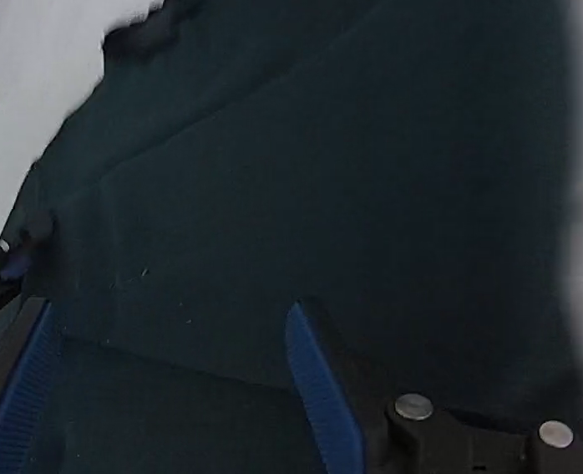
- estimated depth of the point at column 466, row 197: 0.159 m
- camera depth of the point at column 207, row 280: 0.250 m
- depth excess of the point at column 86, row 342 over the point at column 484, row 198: 0.182 m
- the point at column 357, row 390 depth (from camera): 0.089 m
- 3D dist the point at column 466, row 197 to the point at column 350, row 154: 0.054 m
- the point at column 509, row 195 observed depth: 0.148 m
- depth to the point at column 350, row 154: 0.197 m
